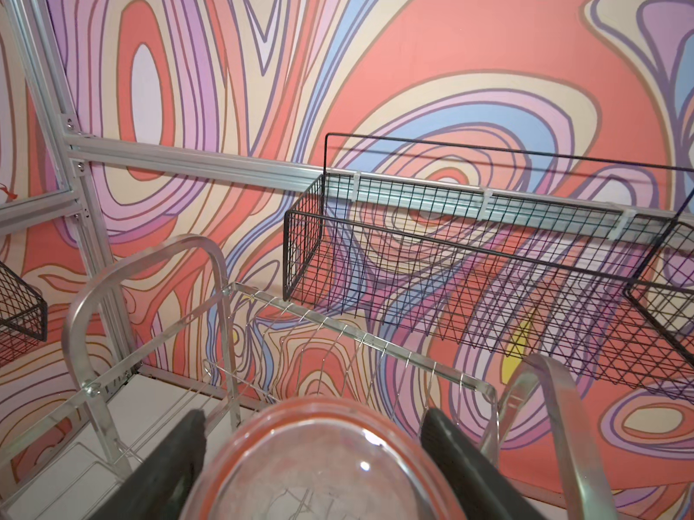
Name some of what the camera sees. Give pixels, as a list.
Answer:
- clear cup (315, 477)

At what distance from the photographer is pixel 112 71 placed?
0.387 meters

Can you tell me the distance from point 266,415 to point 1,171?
0.564 metres

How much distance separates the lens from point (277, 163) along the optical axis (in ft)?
1.254

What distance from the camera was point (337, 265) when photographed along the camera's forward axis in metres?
0.471

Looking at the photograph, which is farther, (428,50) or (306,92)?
(306,92)

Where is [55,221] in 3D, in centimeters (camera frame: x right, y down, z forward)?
(-49.3, -6.2, 43.0)

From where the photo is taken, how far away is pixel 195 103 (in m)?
0.396

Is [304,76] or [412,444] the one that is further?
[304,76]

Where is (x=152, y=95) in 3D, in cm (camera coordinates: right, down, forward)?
(-29.0, -22.9, 39.7)

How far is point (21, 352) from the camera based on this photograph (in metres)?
0.406

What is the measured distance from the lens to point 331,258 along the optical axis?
46.8cm

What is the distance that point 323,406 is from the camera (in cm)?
8.4

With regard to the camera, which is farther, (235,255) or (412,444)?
(235,255)

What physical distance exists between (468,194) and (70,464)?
724mm

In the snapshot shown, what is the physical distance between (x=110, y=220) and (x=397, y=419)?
648mm

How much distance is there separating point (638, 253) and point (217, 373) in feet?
2.307

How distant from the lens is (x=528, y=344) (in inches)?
18.64
